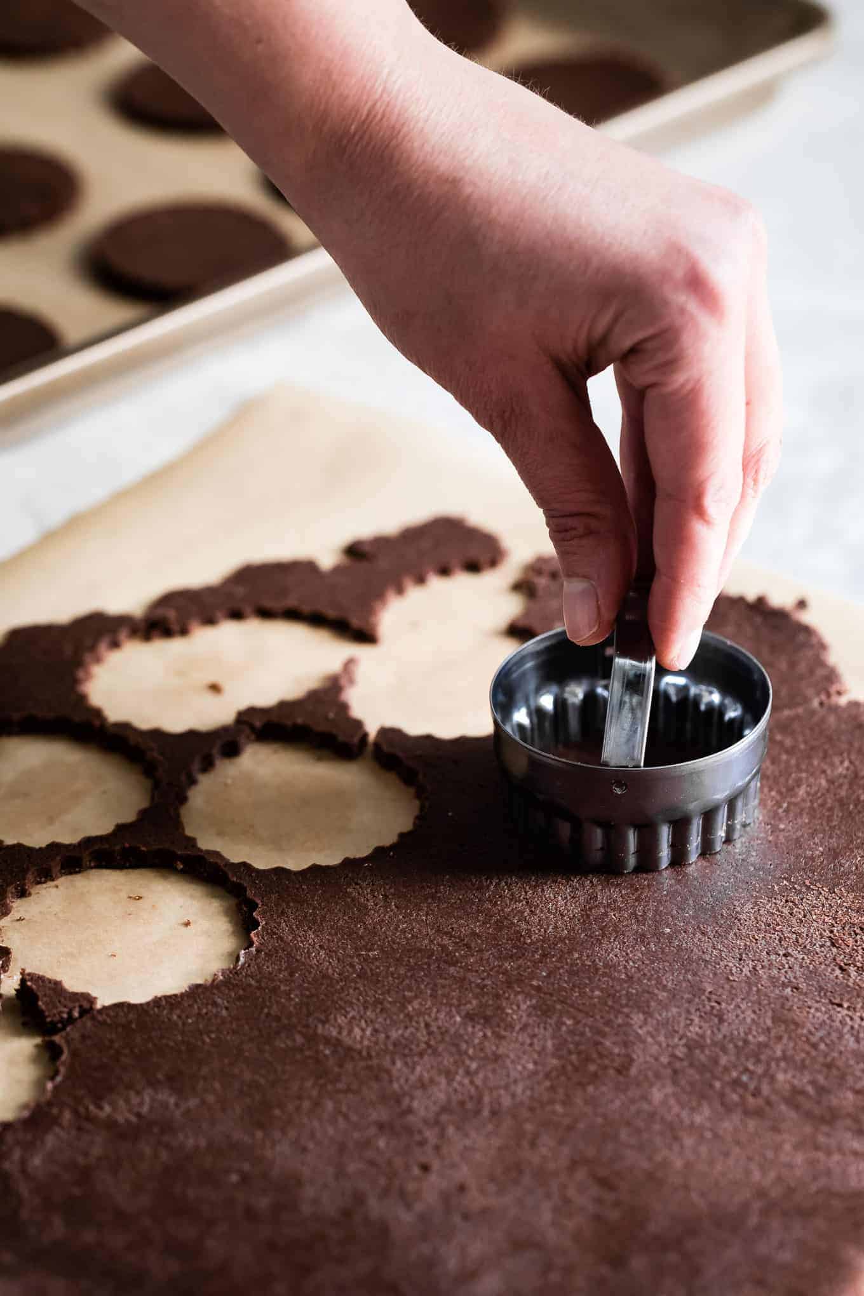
**Tell me which of the dark brown cookie at x=184, y=249 and the round cookie cutter at x=648, y=793 sits nearer to the lens.**
The closer one is the round cookie cutter.

**How wide do my fingers need to spread to hold the round cookie cutter at x=648, y=793?**
I'd estimate 62 millimeters.

**The dark brown cookie at x=184, y=249 — how long is it?**
close to 67 millimeters

